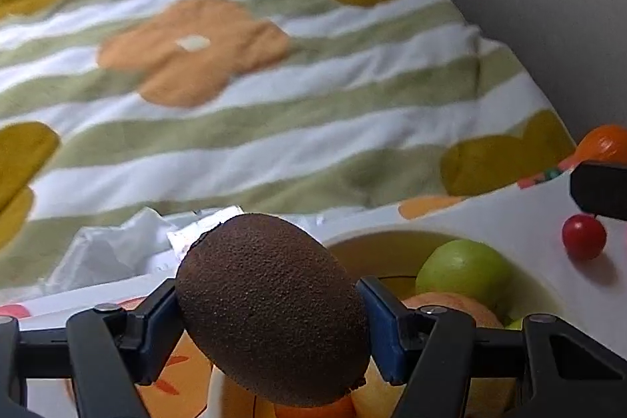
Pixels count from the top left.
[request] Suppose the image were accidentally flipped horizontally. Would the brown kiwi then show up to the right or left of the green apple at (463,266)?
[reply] right
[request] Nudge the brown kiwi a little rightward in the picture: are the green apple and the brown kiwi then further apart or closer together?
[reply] closer together
